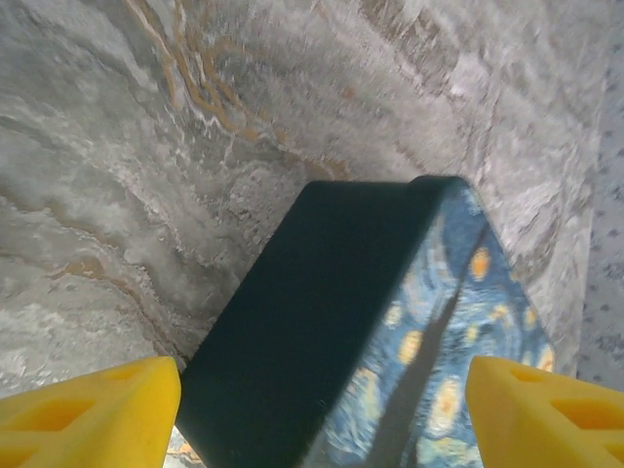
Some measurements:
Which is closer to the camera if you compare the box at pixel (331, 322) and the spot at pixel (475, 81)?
the box at pixel (331, 322)
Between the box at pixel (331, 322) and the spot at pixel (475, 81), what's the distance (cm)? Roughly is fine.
roughly 23 cm
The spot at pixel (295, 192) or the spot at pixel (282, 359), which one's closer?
the spot at pixel (282, 359)
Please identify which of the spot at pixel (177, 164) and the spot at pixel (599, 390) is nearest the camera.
the spot at pixel (599, 390)
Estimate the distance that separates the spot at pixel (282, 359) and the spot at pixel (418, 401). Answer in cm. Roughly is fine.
roughly 5 cm
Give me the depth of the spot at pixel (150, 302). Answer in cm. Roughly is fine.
roughly 14 cm
